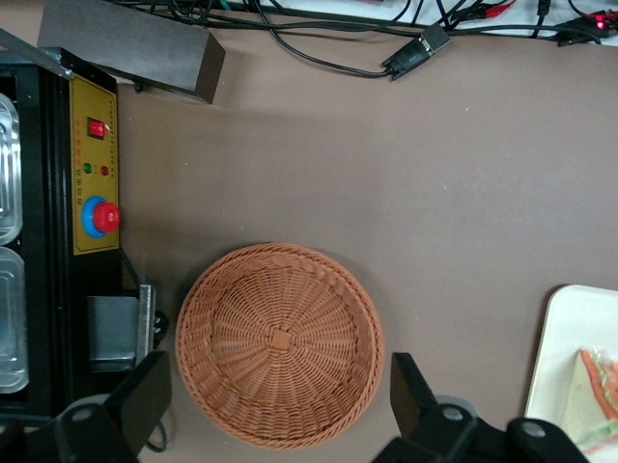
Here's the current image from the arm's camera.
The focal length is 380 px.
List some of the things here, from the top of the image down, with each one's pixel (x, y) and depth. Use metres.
1. black cable connector: [420, 49]; 0.505 m
2. dark gray rectangular box: [156, 51]; 0.484 m
3. clear plastic container: [11, 199]; 0.464 m
4. black yellow control box: [67, 244]; 0.462 m
5. white tray: [577, 317]; 0.526 m
6. brown wicker basket: [280, 345]; 0.551 m
7. clear plastic container: [14, 364]; 0.496 m
8. wrapped sandwich: [590, 416]; 0.479 m

